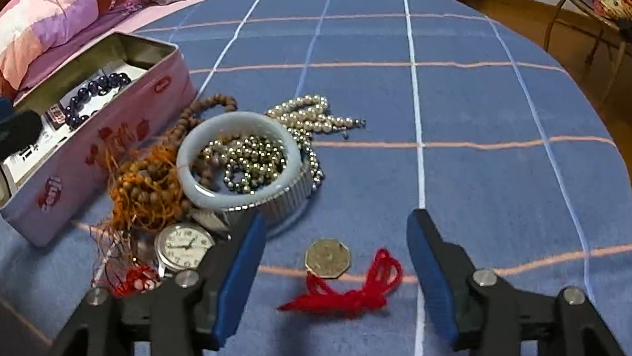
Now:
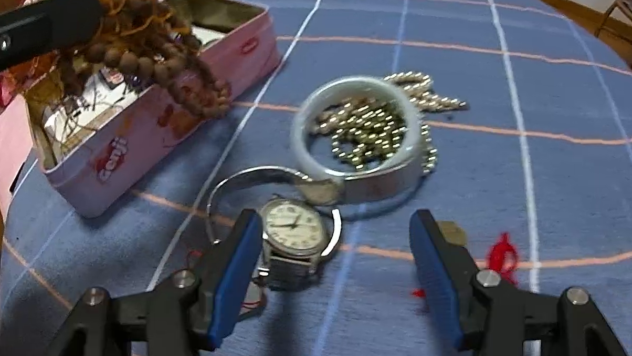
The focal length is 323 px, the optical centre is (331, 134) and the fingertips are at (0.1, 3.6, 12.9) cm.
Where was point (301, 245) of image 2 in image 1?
[193, 265]
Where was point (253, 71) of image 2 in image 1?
[170, 107]
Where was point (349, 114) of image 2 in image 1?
[239, 145]
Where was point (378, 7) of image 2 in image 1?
[293, 31]
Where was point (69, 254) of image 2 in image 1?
[26, 281]
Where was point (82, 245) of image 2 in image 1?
[35, 273]
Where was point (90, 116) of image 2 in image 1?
[38, 156]
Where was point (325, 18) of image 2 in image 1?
[241, 47]
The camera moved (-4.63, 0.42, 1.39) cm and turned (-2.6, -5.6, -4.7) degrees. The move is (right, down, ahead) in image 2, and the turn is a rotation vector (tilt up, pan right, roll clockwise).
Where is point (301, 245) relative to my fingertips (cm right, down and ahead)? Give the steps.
Match in image 1: (193, 265)
Lens distortion: too large to triangulate
Depth by eye: about 13.7 cm
Right of the camera: about -1.3 cm
Down from the camera: about 4.9 cm
Offset = (right, down, depth) - fingertips = (-1.3, 4.9, 13.7) - (0.1, 3.6, 12.9) = (-1.4, 1.3, 0.8) cm
Between the fingers? maybe
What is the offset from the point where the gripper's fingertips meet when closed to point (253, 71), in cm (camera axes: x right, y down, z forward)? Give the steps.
Match in image 1: (170, 107)
Lens distortion: too large to triangulate
Depth by eye: about 23.8 cm
Right of the camera: about -5.9 cm
Down from the camera: about -4.8 cm
Offset = (right, down, depth) - fingertips = (-5.9, -4.8, 23.8) - (0.1, 3.6, 12.9) = (-6.0, -8.4, 10.9) cm
Between the fingers? no
